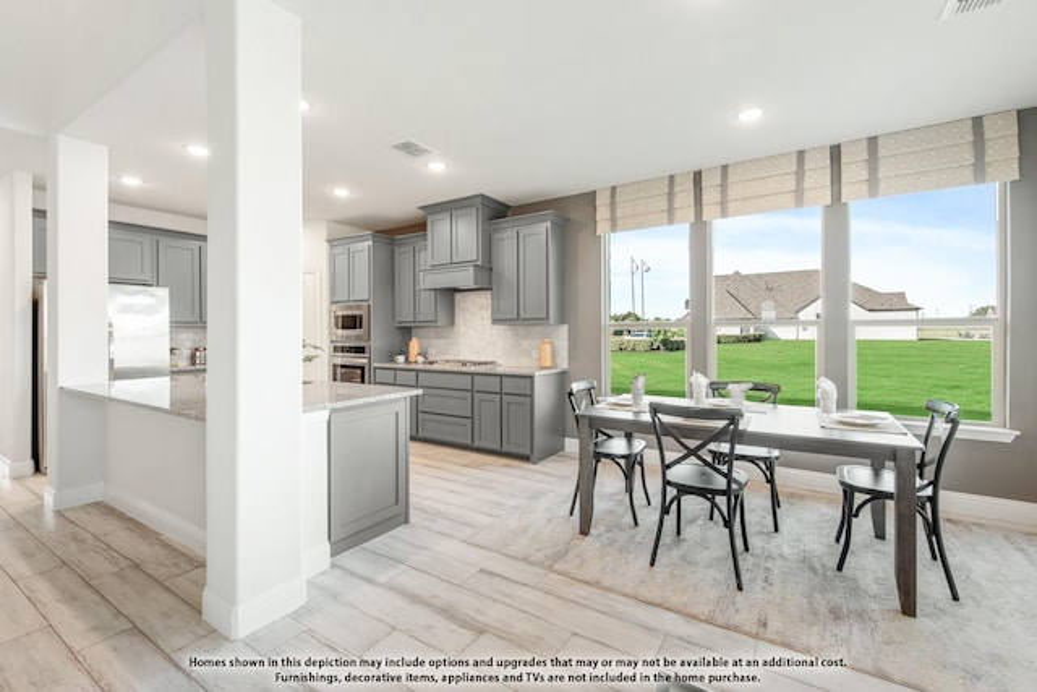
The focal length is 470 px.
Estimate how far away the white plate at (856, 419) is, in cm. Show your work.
Edge pixels: (831, 417), (887, 421)
Actual size ~ 31.9 cm
Size in pixels = sqrt((887 - 831)**2 + (421 - 417)**2) = 56 px
Distance = focal length * actual size / size in pixels = 470 * 31.9 / 56 = 267.7 cm
